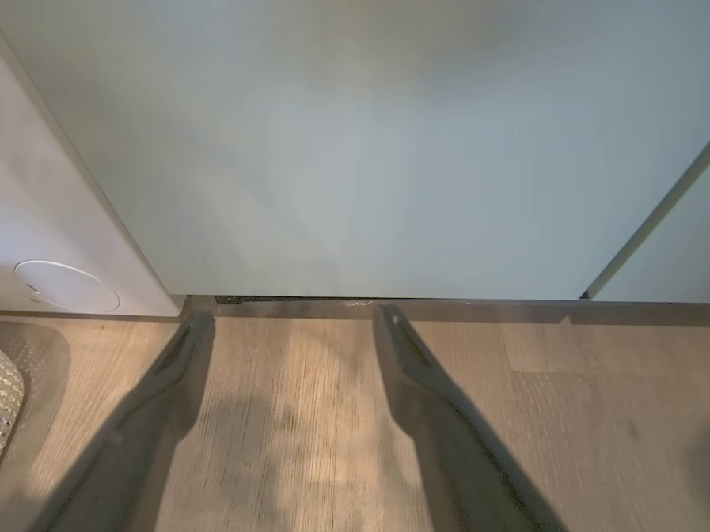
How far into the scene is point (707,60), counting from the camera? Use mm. Somewhere near 220 millimetres.
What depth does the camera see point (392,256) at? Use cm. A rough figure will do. 35 centimetres, roughly.
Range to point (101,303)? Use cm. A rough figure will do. Looks like 41 centimetres.
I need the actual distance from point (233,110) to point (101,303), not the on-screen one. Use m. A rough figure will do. Approximately 0.32 metres.
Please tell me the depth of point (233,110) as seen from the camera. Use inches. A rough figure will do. Its depth is about 9 inches.
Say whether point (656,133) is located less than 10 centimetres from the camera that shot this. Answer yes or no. No
